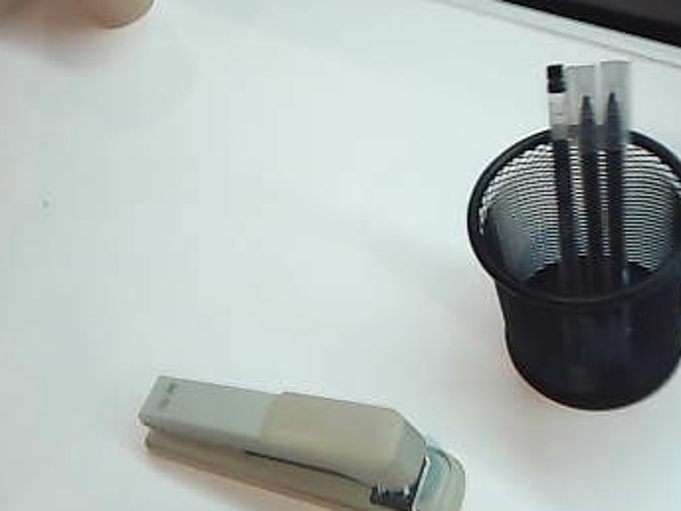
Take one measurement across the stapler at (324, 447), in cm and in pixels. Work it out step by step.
True span ≈ 16.0 cm
Edges: (150, 392), (462, 491)
Span in pixels = √((462 - 150)² + (491 - 392)²) = 327 px
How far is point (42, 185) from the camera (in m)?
0.61
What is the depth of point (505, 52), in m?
0.57
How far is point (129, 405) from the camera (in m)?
0.48
